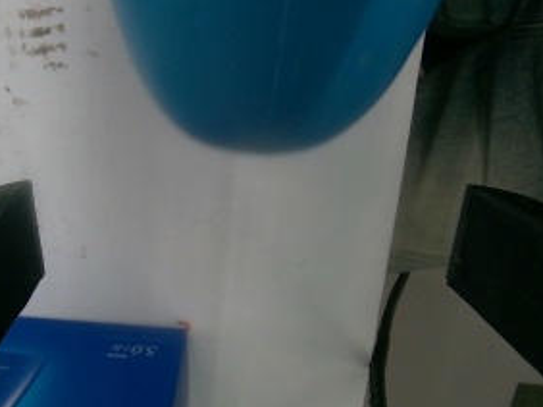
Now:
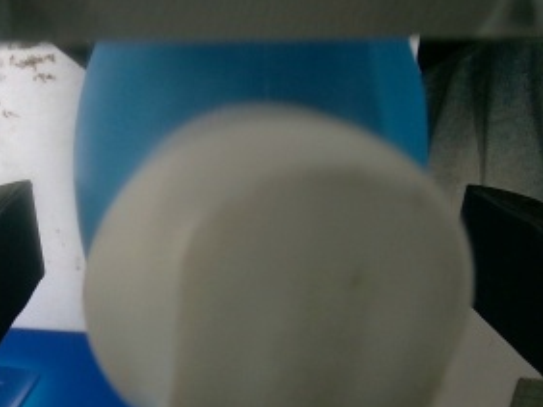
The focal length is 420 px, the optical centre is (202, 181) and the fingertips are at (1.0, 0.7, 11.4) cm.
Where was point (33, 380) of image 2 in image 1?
[38, 366]
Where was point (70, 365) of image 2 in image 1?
[76, 353]
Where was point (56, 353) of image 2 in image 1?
[62, 341]
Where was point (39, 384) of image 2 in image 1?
[44, 370]
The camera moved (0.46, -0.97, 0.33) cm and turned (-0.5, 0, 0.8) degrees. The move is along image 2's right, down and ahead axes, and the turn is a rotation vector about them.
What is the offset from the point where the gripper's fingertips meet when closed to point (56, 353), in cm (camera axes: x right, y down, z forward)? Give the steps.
Match in image 1: (62, 341)
Lens distortion: small, but there's too little parallax to triangulate reliably
Depth ≈ 30.3 cm
Right of the camera = (x - centre x) × depth / focal length = (56 - 202) × 30.3 / 420 = -10.5 cm
Down from the camera = (y - centre y) × depth / focal length = (353 - 181) × 30.3 / 420 = 12.4 cm
From the fingertips = (right, down, depth) - fingertips = (-10.5, 12.4, 30.3) - (1.0, 0.7, 11.4) = (-11.5, 11.7, 18.9) cm
Between the fingers? no
